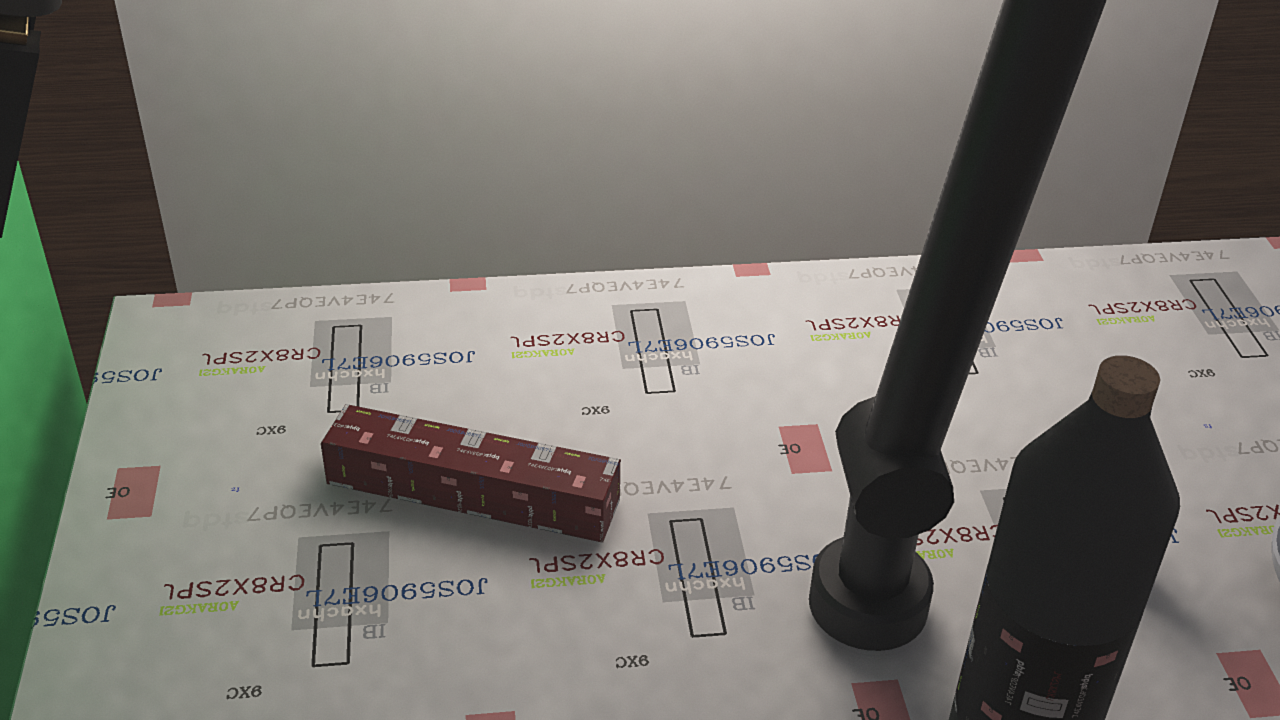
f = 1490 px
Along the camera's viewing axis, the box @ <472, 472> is 107 cm out.
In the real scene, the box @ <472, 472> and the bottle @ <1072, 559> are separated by 45 cm, point to point.
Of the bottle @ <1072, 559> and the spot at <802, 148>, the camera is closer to the bottle @ <1072, 559>.
